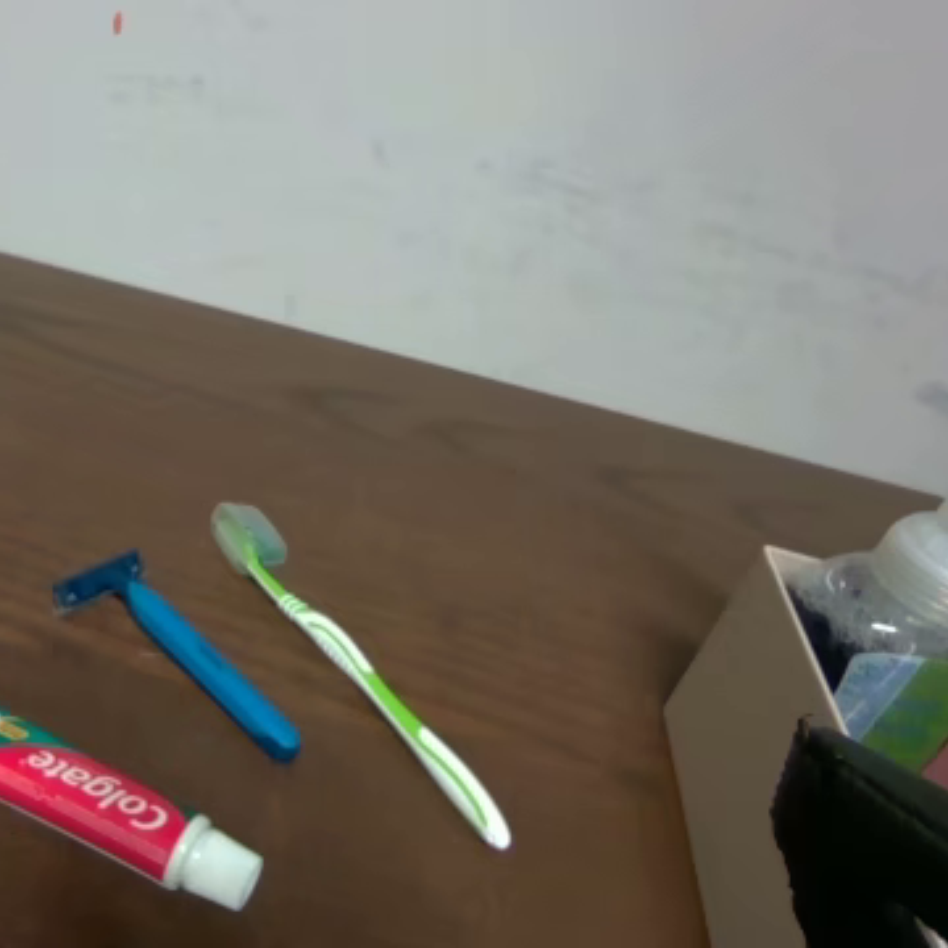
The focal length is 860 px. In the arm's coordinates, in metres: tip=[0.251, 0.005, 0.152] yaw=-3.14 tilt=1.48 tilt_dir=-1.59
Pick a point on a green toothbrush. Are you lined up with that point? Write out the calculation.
Green toothbrush: at (246, 535)
Where the gripper would land, going straight down: below the picture
Offset right in the picture ≈ -0.010 m
Offset up in the picture ≈ 0.249 m
Picture right, in the arm's axes = (cos(yaw), sin(yaw)) = (cos(-3.14), sin(-3.14)) = (-1.000, -0.002)
Picture up, in the arm's axes = (-sin(yaw), cos(yaw)) = (0.002, -1.000)
Move = offset right × picture right + offset up × picture up = -0.010 × (-1.000, -0.002) + 0.249 × (0.002, -1.000) = (0.010, -0.249) m
Target = tip + move = (0.251, 0.005) + (0.010, -0.249) = (0.261, -0.244) m
Distance to move = √(0.010² + (-0.249)²) = 0.249 m
Lined up (within 0.02 m)? 0.249 ≥ 0.02, so no
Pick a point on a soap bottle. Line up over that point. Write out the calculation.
Soap bottle: at (917, 596)
Where the gripper would land, going straight down: below the picture
Offset right in the picture ≈ 0.204 m
Offset up in the picture ≈ 0.153 m
Picture right, in the arm's axes = (cos(yaw), sin(yaw)) = (cos(-3.14), sin(-3.14)) = (-1.000, -0.002)
Picture up, in the arm's axes = (-sin(yaw), cos(yaw)) = (0.002, -1.000)
Move = offset right × picture right + offset up × picture up = 0.204 × (-1.000, -0.002) + 0.153 × (0.002, -1.000) = (-0.204, -0.153) m
Target = tip + move = (0.251, 0.005) + (-0.204, -0.153) = (0.047, -0.148) m
Distance to move = √((-0.204)² + (-0.153)²) = 0.255 m
Lined up before moving (within 0.02 m)? 0.255 ≥ 0.02, so no
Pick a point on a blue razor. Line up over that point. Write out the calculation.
Blue razor: at (117, 578)
Where the gripper would land, going straight down: below the picture
Offset right in the picture ≈ -0.058 m
Offset up in the picture ≈ 0.208 m
Picture right, in the arm's axes = (cos(yaw), sin(yaw)) = (cos(-3.14), sin(-3.14)) = (-1.000, -0.002)
Picture up, in the arm's axes = (-sin(yaw), cos(yaw)) = (0.002, -1.000)
Move = offset right × picture right + offset up × picture up = -0.058 × (-1.000, -0.002) + 0.208 × (0.002, -1.000) = (0.058, -0.208) m
Target = tip + move = (0.251, 0.005) + (0.058, -0.208) = (0.309, -0.203) m
Distance to move = √(0.058² + (-0.208)²) = 0.216 m
Lined up before moving (within 0.02 m)? 0.216 ≥ 0.02, so no
